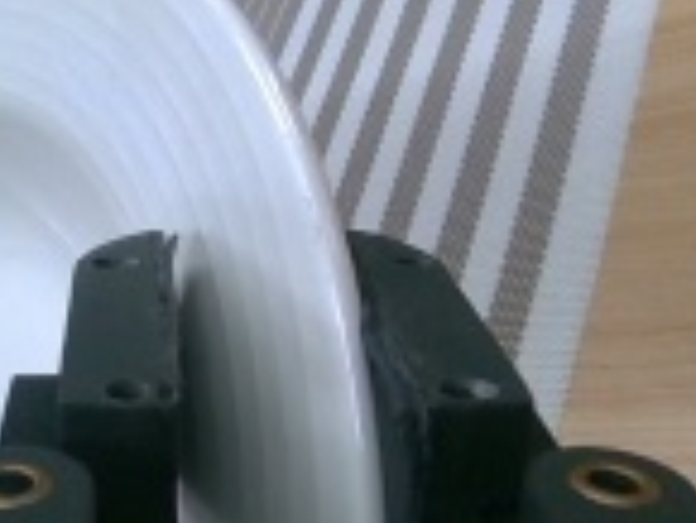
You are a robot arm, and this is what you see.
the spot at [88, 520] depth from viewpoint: 6.3 cm
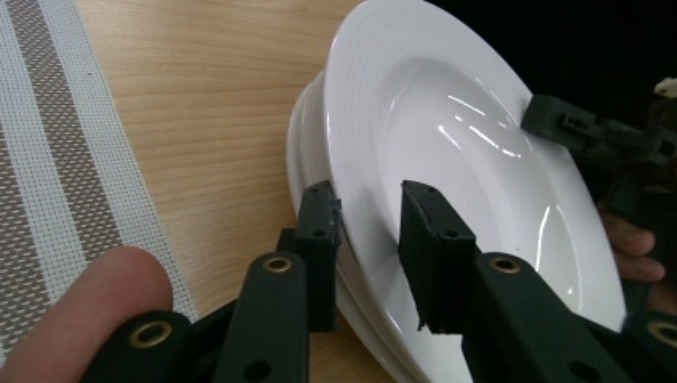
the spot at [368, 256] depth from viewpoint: 9.5 cm
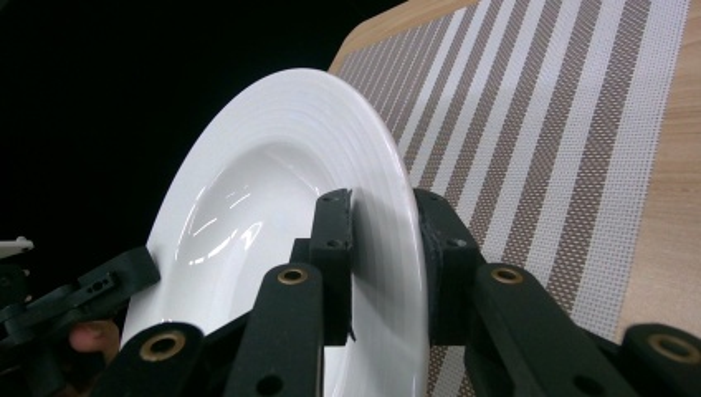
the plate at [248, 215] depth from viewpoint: 20.0 cm
